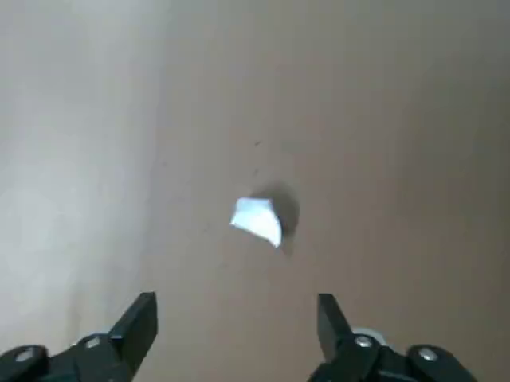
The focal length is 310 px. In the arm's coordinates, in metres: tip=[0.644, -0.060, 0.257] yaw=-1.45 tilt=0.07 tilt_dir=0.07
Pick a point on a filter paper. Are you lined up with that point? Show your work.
Filter paper: at (256, 220)
Where the gripper would land: (249, 225)
Gap right in the image ≈ 0.010 m
Gap up in the image ≈ 0.006 m
Image right, in the arm's axes = (cos(yaw), sin(yaw)) = (cos(-1.45), sin(-1.45)) = (0.121, -0.993)
Image up, in the arm's axes = (-sin(yaw), cos(yaw)) = (0.993, 0.121)
Move = gap right · image right + gap up · image up = 0.010 · (0.121, -0.993) + 0.006 · (0.993, 0.121) = (0.007, -0.009) m
Goal = tip + move = (0.644, -0.060) + (0.007, -0.009) = (0.651, -0.069) m
Length of the move = √(0.007² + (-0.009)²) = 0.011 m
Lined up (within 0.02 m)? 0.011 < 0.02, so yes
